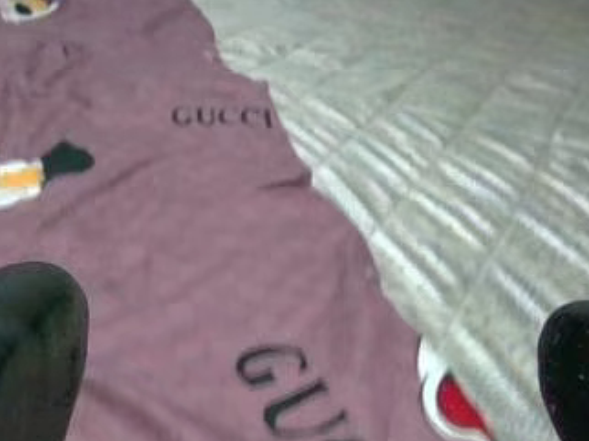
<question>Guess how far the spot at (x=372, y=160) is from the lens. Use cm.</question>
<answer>74.7 cm</answer>
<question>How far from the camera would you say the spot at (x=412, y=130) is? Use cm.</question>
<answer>82.4 cm</answer>
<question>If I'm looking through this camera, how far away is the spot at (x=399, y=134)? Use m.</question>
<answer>0.810 m</answer>
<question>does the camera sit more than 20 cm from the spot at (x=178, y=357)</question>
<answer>Yes</answer>
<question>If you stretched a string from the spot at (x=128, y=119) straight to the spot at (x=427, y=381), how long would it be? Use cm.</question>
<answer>43.2 cm</answer>
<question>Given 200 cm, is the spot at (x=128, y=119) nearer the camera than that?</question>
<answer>Yes</answer>
